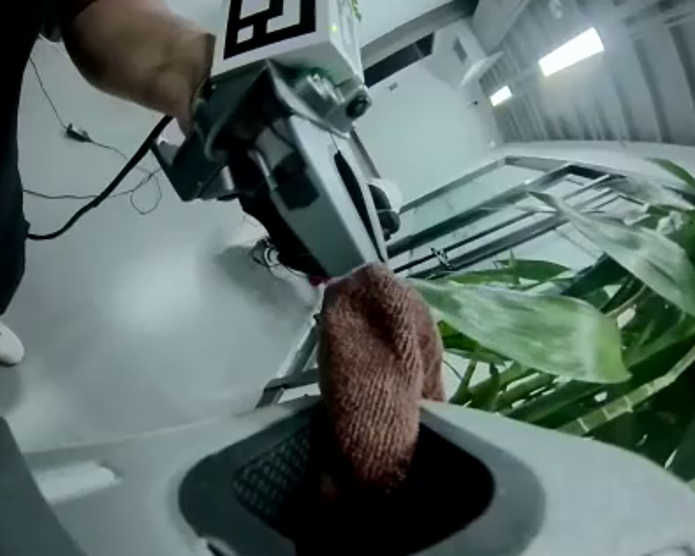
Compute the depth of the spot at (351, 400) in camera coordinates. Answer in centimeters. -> approx. 7.8 centimetres
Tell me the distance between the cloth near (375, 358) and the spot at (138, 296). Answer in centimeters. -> approx. 144.7 centimetres
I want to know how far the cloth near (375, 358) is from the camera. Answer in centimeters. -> approx. 8.6 centimetres
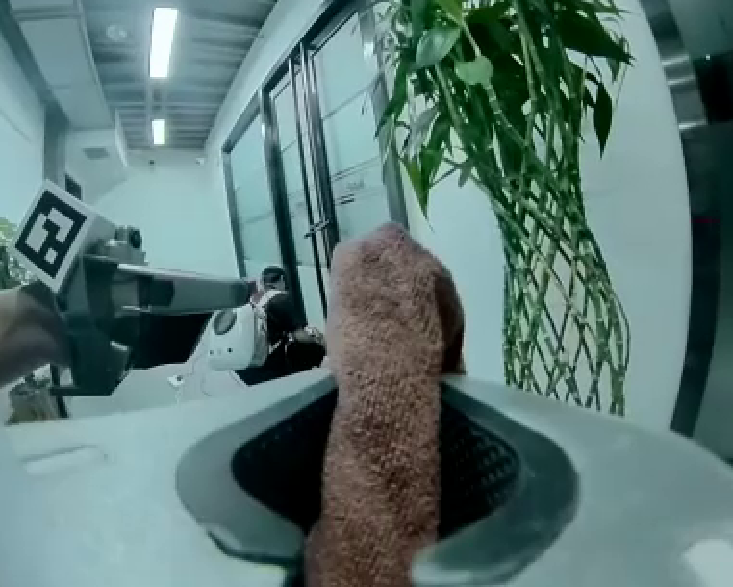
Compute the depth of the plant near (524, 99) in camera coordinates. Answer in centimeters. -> approx. 42.9 centimetres
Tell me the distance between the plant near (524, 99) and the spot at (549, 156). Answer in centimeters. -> approx. 12.8 centimetres
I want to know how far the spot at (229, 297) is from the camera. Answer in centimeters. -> approx. 21.6 centimetres
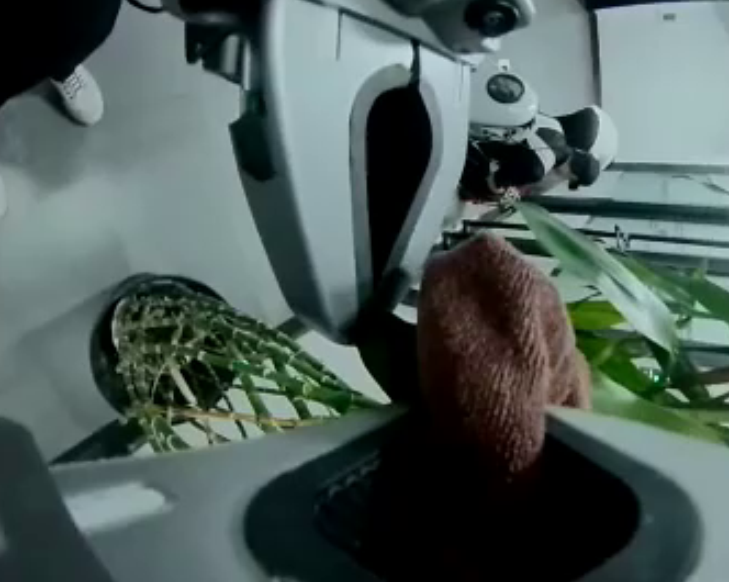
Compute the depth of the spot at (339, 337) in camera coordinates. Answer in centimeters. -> approx. 11.4 centimetres
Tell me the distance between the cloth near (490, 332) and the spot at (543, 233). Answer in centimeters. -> approx. 12.4 centimetres
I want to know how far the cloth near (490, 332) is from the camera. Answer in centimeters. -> approx. 8.5 centimetres
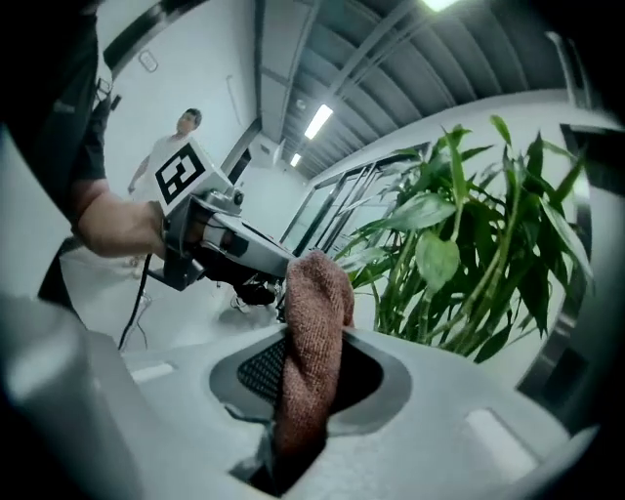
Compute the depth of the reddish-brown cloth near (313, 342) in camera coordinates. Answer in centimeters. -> approx. 6.7 centimetres
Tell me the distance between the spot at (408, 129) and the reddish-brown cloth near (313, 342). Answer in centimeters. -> approx. 253.4 centimetres
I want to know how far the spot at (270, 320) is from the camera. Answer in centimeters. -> approx. 189.0 centimetres
